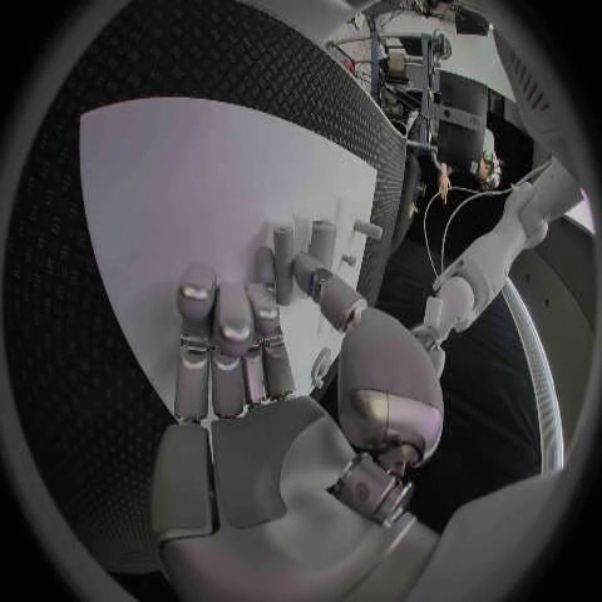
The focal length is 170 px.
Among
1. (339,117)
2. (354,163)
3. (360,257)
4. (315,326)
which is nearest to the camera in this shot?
(339,117)

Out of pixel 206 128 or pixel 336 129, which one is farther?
pixel 336 129

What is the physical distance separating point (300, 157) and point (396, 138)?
1.362 ft

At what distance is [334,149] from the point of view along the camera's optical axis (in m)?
0.153

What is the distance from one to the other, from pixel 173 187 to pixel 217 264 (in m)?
0.048

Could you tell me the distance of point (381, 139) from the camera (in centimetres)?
25.3

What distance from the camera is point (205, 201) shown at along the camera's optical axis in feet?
0.270

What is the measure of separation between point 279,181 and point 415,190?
64.88 inches

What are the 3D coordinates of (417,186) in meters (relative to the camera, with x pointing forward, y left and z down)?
(1.152, -1.090, -0.823)

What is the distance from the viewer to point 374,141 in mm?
229

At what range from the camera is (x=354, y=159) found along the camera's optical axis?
19.1 centimetres

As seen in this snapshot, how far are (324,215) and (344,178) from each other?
2.20 inches

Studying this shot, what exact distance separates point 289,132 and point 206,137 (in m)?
0.067

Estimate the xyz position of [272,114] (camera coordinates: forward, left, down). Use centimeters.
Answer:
(9.2, 1.7, -10.7)

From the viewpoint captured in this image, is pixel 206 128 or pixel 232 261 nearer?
pixel 206 128

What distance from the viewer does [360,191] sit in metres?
0.234

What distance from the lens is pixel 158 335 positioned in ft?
0.270

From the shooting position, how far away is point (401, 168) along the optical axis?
43.8 centimetres

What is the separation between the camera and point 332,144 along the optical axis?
14.9 centimetres

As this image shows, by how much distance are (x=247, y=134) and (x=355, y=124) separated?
0.578 feet

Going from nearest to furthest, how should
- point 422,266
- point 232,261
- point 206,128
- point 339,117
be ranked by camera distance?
point 206,128 → point 232,261 → point 339,117 → point 422,266

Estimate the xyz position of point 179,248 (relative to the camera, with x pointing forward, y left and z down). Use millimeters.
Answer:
(80, 66, -23)

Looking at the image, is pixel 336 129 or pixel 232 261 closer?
pixel 232 261
